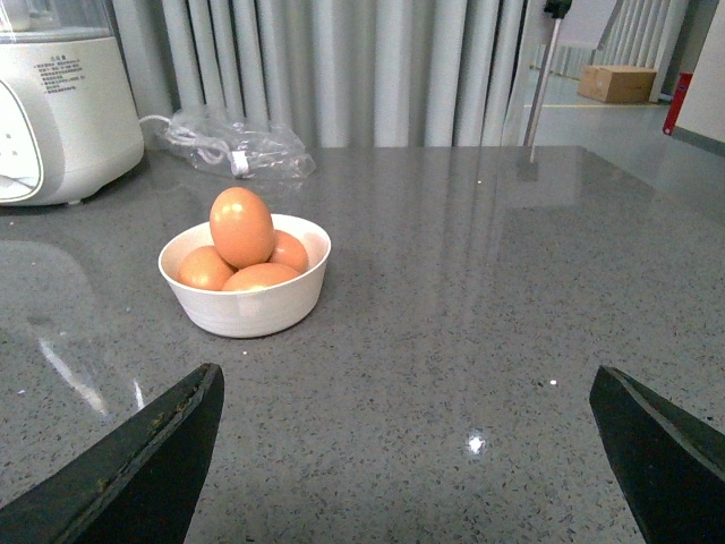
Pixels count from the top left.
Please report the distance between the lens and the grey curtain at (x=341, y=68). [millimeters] I'd say 693 mm.
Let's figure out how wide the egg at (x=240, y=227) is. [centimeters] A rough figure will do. Somewhere near 4 cm.
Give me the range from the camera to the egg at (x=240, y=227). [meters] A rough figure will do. It's roughly 0.30 m from the lens.
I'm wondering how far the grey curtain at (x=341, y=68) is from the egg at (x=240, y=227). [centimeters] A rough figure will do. My estimate is 49 cm.
